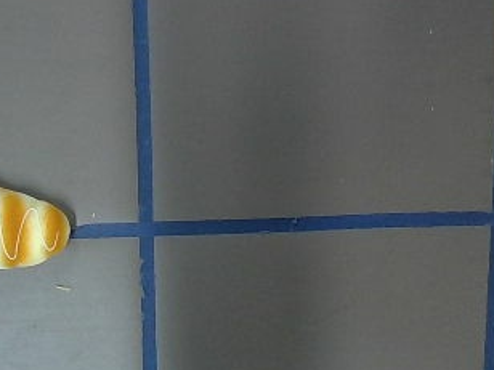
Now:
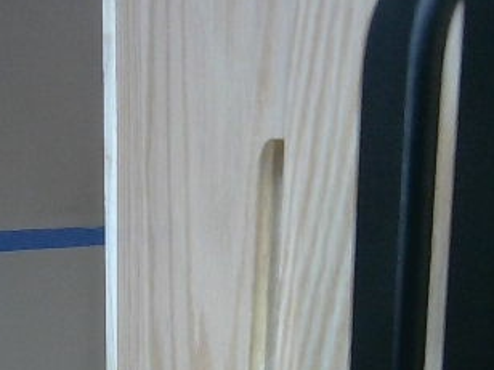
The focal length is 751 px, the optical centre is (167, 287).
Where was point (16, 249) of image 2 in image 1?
out of view
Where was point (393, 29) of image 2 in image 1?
out of view
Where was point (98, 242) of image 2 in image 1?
out of view
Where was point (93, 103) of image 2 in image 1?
out of view
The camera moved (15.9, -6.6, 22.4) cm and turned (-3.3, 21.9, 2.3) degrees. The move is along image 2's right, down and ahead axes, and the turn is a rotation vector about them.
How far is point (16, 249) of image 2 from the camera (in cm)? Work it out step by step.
In image 1: out of view, so can't triangulate
Depth ≈ 33.7 cm
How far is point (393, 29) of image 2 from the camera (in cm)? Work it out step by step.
In image 1: out of view, so can't triangulate
Depth ≈ 12.0 cm
